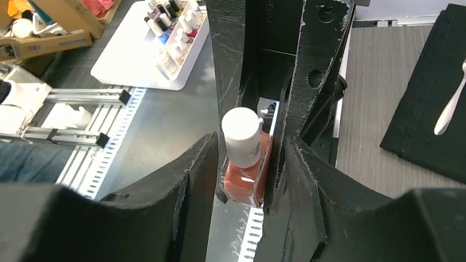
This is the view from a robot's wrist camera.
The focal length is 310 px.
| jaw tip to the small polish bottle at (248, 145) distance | 0.7 inches |
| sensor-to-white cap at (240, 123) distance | 5.1 inches |
